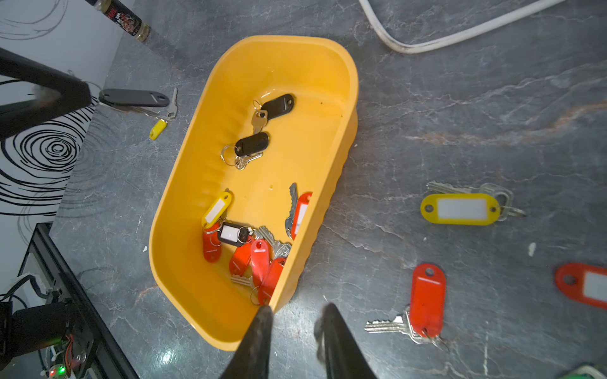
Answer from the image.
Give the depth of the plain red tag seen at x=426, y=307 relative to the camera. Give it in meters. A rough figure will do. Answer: The depth is 0.16 m.
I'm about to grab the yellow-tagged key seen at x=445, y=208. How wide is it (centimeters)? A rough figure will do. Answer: About 2 cm across.
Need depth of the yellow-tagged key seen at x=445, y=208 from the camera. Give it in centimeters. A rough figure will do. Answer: Depth: 17 cm.
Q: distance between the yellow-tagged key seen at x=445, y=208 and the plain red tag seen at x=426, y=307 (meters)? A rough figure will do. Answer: Straight line: 0.07 m.
